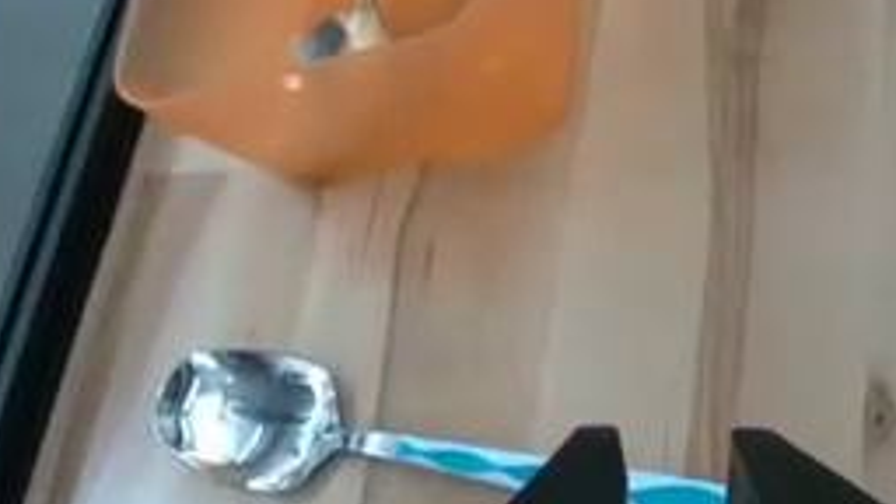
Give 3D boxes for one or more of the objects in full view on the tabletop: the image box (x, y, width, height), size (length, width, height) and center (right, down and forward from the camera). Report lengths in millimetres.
1. shiny metal object: [154, 350, 192, 144]; [52, 37, 25]; [-57, 51, 338] mm

